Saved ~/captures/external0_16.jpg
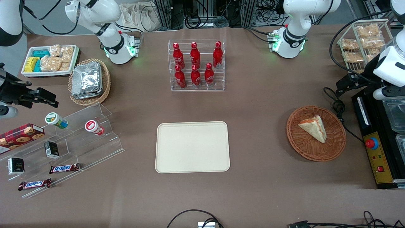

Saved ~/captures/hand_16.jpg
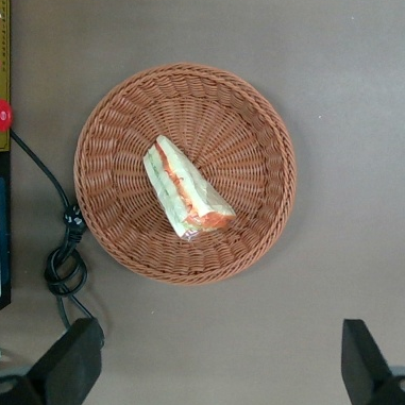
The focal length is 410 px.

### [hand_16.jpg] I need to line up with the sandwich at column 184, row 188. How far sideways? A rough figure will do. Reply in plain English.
71 mm left, more or less.

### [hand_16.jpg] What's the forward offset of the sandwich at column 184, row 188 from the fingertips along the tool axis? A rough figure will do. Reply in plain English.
340 mm along the approach axis.

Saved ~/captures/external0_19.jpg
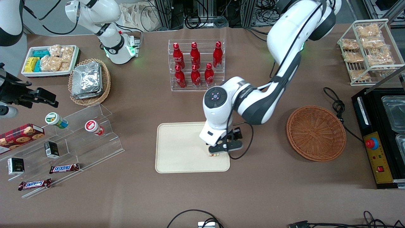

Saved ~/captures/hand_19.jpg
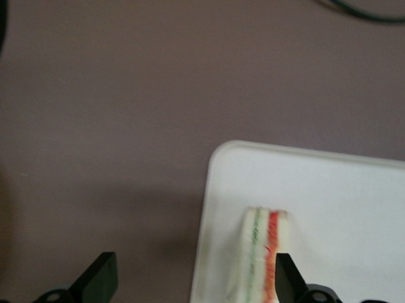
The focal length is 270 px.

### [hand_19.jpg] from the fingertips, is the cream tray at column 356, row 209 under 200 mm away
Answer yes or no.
no

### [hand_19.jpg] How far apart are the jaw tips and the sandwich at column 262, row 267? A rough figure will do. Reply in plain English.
134 mm.

